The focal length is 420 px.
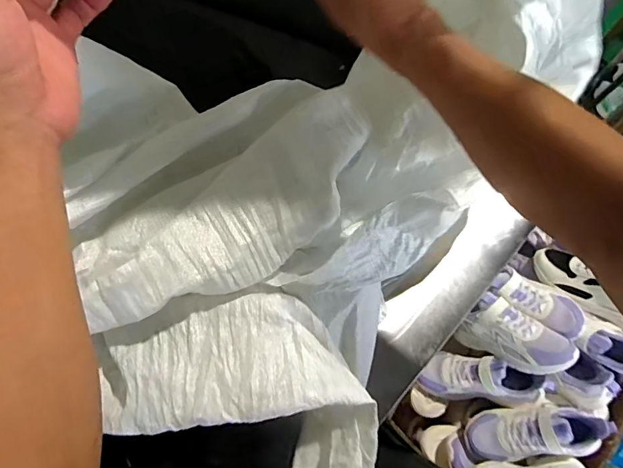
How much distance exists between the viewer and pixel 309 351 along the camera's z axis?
414 millimetres

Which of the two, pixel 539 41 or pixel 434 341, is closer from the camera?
pixel 539 41

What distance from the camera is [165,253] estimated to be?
0.38 meters

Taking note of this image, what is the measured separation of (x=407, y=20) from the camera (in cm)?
29.9

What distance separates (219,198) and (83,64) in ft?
0.55

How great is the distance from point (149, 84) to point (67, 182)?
0.459 feet

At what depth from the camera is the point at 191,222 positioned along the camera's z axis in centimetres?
39.9

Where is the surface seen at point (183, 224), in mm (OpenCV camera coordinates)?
(-121, -10, 395)

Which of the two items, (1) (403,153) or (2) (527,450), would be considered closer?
(1) (403,153)

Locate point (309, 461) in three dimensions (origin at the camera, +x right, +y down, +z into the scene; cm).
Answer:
(-0.3, 24.1, 46.5)

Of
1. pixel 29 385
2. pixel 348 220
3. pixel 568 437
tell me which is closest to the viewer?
pixel 29 385

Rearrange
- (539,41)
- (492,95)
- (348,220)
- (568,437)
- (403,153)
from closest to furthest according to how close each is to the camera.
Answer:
(492,95) < (539,41) < (403,153) < (348,220) < (568,437)

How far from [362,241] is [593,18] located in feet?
1.10

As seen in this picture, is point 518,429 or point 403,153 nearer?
point 403,153

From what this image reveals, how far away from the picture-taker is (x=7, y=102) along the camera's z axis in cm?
20.1

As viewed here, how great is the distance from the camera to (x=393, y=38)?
0.31m

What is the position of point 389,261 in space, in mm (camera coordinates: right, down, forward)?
(82, 28, 449)

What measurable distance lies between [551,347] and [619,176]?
0.61 metres

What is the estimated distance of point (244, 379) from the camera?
0.39 m

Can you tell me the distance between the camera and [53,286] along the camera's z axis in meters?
0.22

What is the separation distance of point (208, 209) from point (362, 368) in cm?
25.2

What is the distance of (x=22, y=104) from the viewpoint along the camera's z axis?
205mm

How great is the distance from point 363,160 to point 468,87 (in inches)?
6.46
